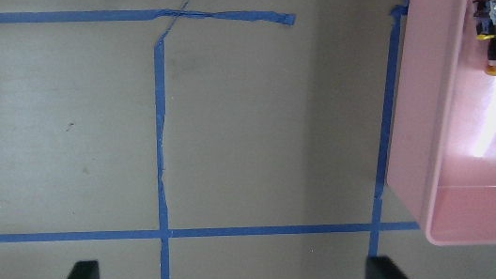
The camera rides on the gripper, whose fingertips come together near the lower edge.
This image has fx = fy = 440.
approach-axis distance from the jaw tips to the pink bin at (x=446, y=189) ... 12.4 inches
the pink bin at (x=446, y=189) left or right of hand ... Right
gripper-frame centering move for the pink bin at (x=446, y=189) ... 10.2 inches right / 2.4 inches down
